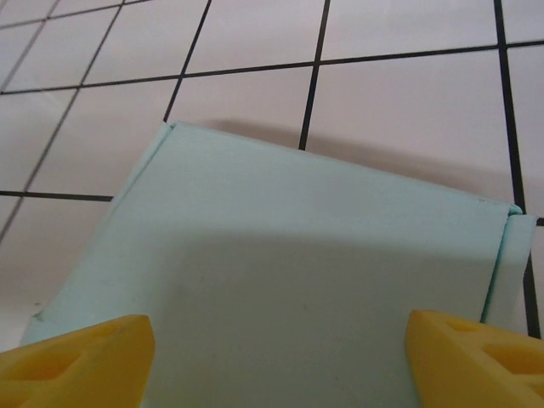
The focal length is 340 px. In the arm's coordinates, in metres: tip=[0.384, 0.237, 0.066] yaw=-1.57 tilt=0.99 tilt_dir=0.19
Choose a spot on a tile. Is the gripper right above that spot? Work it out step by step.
Tile: pixel (418, 118)
Where the gripper would land: (294, 339)
Offset right in the picture ≈ 0.062 m
Offset up in the picture ≈ 0.108 m
Picture right, in the arm's axes = (cos(yaw), sin(yaw)) = (cos(-1.57), sin(-1.57)) = (0.001, -1.000)
Picture up, in the arm's axes = (-sin(yaw), cos(yaw)) = (1.000, 0.001)
Move = offset right * picture right + offset up * picture up = 0.062 * (0.001, -1.000) + 0.108 * (1.000, 0.001) = (0.108, -0.062) m
Goal = tip + move = (0.384, 0.237) + (0.108, -0.062) = (0.492, 0.175) m
Distance to move = sqrt(0.108^2 + (-0.062)^2) = 0.125 m
Lined up (within 0.02 m)? 0.125 >= 0.02, so no
